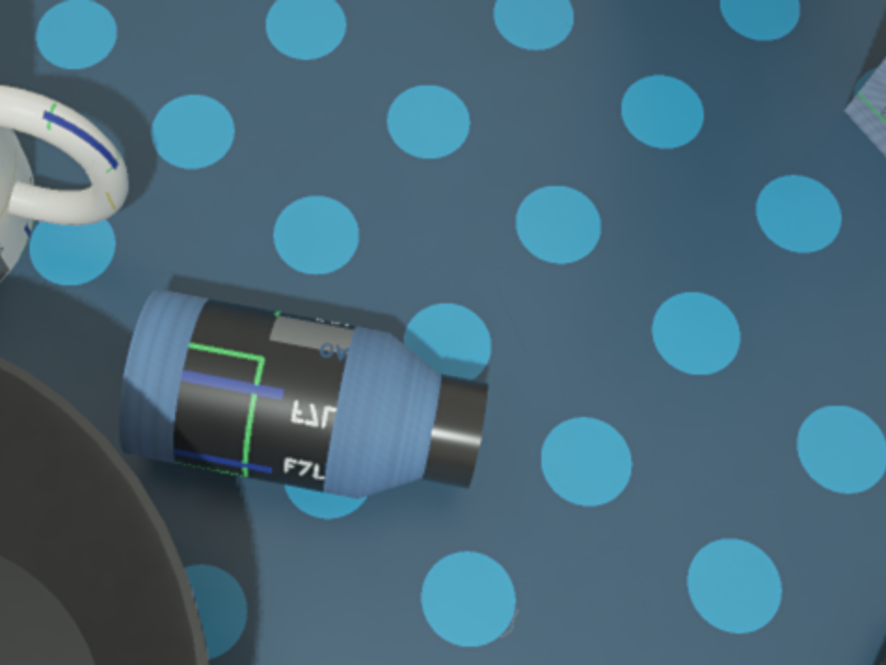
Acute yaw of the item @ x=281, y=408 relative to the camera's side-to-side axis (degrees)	10
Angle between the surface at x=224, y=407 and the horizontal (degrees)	28
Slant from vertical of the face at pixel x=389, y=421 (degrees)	56
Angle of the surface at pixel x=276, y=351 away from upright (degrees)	75
